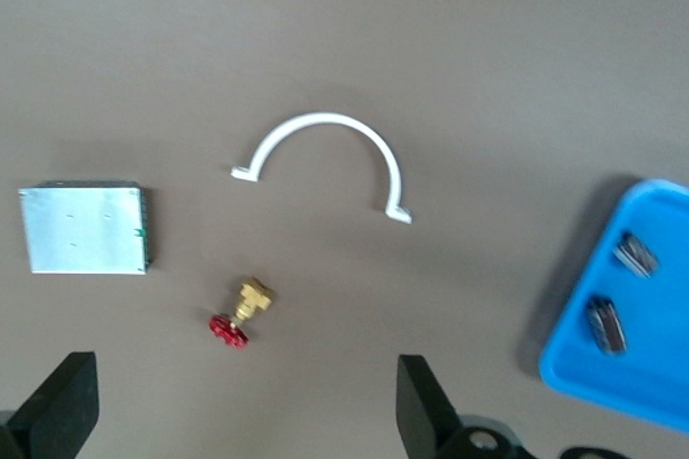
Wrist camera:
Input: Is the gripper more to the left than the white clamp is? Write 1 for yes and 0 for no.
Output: 1
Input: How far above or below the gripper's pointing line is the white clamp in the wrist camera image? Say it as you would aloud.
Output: Up: nine centimetres.
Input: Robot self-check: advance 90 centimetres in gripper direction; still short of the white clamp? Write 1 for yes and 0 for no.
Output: 0
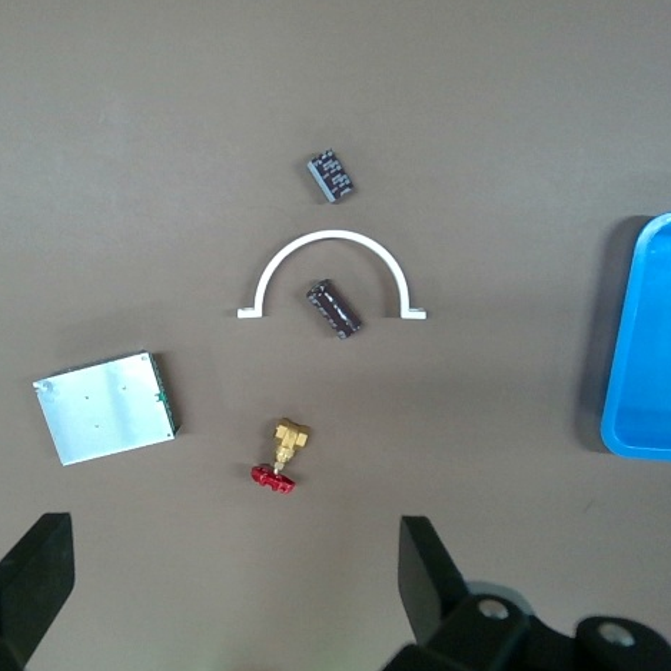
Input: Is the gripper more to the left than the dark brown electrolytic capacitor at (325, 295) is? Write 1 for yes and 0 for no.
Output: 1
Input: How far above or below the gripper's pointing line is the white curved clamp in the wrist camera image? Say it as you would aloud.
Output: Up: five centimetres.
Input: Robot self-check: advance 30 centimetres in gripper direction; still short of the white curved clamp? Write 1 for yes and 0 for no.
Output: 1
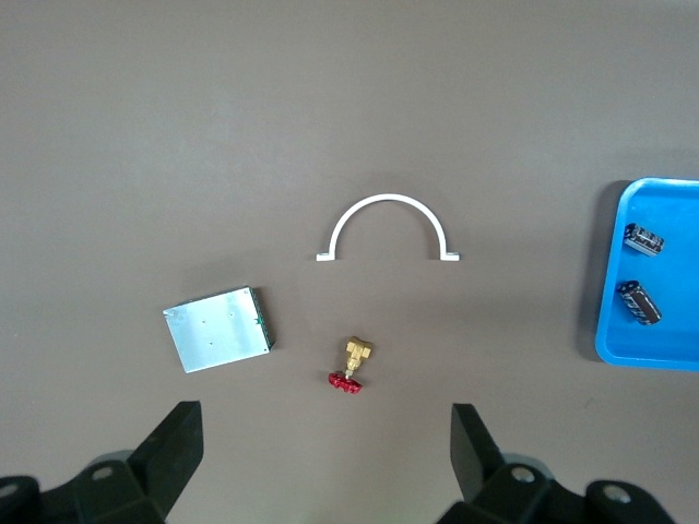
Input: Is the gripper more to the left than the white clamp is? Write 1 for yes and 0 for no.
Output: 1
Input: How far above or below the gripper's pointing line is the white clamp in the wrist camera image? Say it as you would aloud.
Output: Up: four centimetres.
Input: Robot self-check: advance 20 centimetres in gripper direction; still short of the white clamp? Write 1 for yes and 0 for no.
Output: 1
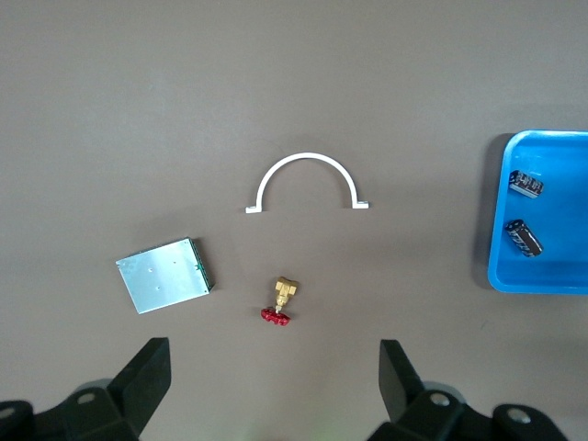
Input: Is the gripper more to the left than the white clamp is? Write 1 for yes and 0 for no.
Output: 1
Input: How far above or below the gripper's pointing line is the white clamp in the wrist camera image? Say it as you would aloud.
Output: Up: six centimetres.
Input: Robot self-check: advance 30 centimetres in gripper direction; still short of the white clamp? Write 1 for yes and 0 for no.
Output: 1
